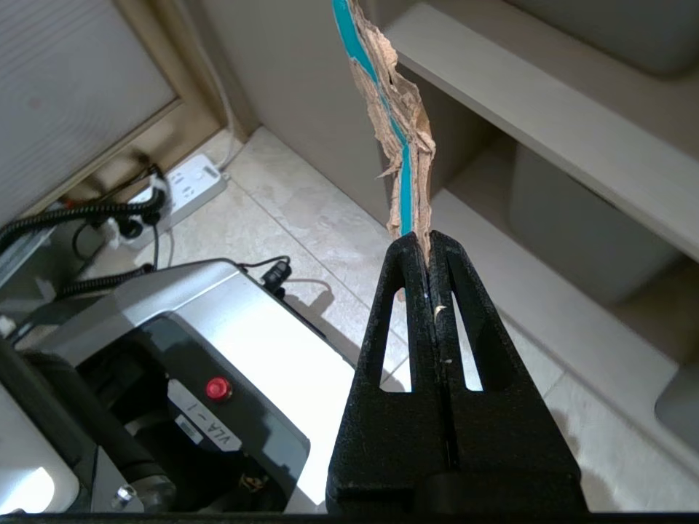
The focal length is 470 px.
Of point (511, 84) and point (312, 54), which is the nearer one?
point (511, 84)

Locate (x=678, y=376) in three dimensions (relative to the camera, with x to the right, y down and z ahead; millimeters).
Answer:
(478, 167, 648)

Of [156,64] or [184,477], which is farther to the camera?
[156,64]

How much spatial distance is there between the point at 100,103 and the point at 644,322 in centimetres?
100.1

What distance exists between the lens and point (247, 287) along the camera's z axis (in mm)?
610

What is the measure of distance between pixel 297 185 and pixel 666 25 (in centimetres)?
71.5

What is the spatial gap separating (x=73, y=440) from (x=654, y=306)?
0.782m

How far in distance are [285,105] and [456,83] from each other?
1.484 feet

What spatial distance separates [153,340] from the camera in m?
0.602

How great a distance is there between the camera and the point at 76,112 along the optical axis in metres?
0.859

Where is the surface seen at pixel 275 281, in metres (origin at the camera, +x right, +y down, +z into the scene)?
(-0.099, 0.026, 0.648)

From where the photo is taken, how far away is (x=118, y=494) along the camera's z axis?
333 millimetres

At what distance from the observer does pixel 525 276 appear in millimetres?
782

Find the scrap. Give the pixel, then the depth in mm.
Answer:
[394, 116], 141 mm

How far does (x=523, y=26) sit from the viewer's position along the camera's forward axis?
18.12 inches

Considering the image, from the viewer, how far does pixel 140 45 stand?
855 mm

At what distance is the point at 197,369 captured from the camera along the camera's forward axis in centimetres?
57.2

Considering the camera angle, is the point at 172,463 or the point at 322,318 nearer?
the point at 172,463
